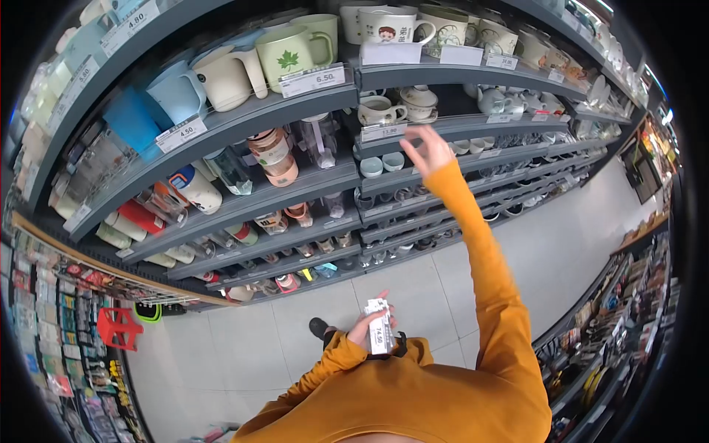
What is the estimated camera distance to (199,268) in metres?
0.821

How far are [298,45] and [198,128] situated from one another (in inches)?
7.95

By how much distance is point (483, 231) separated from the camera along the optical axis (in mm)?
317

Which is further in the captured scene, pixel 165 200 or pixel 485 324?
pixel 165 200

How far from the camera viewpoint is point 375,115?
1.377ft

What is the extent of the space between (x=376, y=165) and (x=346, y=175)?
124 millimetres

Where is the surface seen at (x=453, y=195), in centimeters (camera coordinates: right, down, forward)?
(17.6, -4.9, 32.4)

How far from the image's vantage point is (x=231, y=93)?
0.947ft

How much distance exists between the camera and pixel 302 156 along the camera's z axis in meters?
0.578

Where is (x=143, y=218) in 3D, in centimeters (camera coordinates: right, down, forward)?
(-62.5, -2.6, 50.8)

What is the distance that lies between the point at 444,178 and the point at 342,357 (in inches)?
14.91

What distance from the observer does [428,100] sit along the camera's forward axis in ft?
1.357

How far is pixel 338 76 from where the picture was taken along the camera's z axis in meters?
0.294

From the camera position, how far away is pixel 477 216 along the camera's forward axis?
1.061 feet

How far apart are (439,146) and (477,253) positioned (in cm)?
18.6

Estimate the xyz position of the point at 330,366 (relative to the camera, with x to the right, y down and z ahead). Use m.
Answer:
(-0.024, 0.285, 0.395)

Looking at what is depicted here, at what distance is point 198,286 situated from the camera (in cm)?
100.9

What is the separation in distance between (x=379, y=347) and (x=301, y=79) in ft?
1.667

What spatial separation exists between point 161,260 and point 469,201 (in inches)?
39.90
